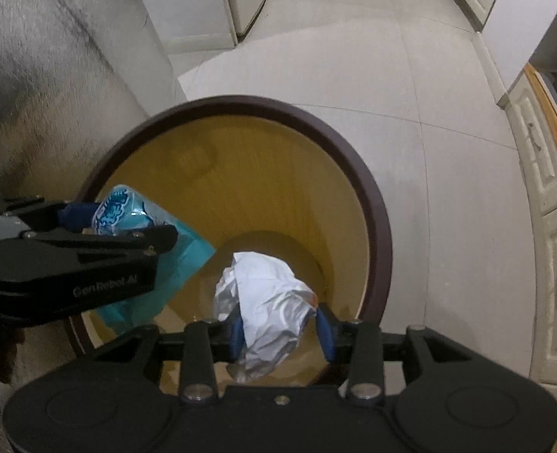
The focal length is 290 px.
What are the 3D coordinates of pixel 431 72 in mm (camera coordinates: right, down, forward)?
(581, -597, 868)

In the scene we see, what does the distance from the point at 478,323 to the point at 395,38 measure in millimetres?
1112

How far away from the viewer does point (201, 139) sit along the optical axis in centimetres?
24.8

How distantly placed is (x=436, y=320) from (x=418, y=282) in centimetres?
11.0

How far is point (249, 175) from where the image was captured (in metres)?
0.30

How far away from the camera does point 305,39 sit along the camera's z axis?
0.96 meters

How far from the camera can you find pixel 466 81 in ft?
2.79

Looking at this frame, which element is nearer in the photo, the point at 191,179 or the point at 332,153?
the point at 332,153

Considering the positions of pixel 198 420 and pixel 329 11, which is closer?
pixel 198 420

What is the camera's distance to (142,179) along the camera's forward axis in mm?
248

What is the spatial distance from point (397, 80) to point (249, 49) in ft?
1.86

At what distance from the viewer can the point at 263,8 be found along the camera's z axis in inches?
42.30

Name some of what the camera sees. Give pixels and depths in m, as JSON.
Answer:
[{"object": "crumpled white paper", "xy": [266, 303], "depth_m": 0.121}, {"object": "wrapper", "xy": [123, 210], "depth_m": 0.174}]

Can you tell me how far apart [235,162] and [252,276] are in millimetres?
176

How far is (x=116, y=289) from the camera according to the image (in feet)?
0.36

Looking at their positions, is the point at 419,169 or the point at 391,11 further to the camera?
the point at 391,11

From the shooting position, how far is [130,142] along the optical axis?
0.704 feet

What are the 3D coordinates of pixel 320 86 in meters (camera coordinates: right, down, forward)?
(0.135, -0.465, 0.865)
